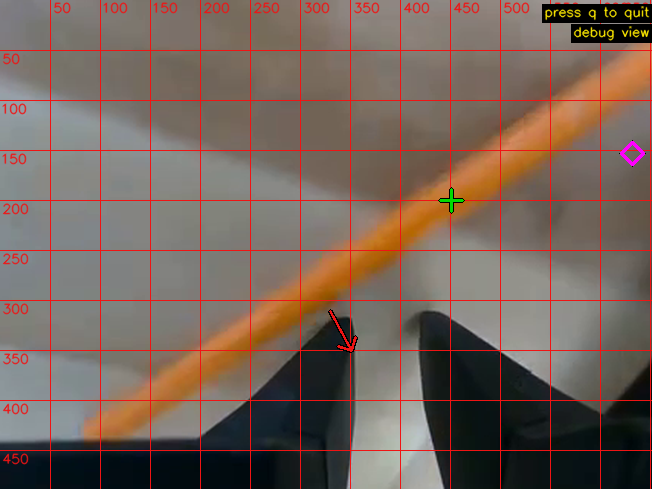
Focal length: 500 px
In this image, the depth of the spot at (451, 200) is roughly 9.8 cm.
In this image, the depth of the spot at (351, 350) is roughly 9.1 cm.
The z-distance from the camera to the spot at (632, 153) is 10.1 cm.
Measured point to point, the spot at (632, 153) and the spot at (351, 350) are 7.1 cm apart.
